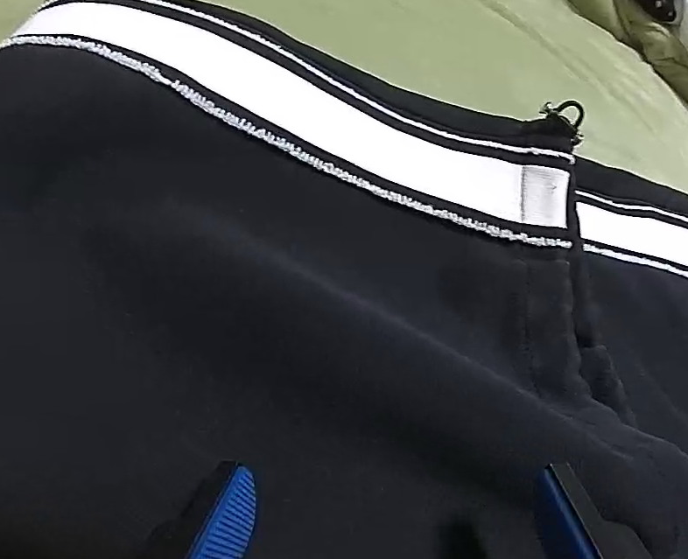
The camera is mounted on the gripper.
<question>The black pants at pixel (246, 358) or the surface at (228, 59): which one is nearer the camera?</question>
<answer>The black pants at pixel (246, 358).</answer>
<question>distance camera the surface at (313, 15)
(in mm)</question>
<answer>320 mm.</answer>
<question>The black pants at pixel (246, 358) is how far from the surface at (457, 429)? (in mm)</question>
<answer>61 mm.</answer>
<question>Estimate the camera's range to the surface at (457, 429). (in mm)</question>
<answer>144 mm.</answer>
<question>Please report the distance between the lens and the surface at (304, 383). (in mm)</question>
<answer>143 mm.</answer>
